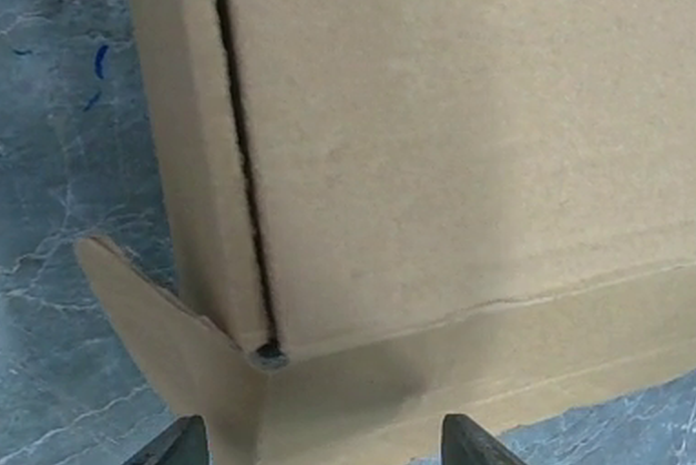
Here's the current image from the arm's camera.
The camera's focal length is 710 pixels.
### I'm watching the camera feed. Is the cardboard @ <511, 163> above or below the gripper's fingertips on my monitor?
above

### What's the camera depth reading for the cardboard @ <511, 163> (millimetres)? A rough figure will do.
122 mm

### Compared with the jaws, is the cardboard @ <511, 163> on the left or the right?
right

